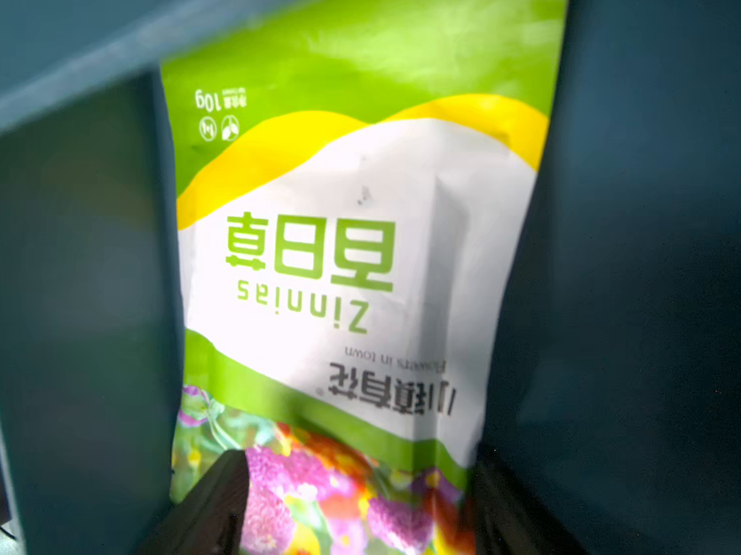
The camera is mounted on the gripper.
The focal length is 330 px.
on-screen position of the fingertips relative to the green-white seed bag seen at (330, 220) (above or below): below
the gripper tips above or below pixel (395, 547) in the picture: above
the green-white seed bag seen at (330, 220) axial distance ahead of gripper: 2.4 centimetres
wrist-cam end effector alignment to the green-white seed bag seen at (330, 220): left: 0.5 centimetres, up: 5.8 centimetres
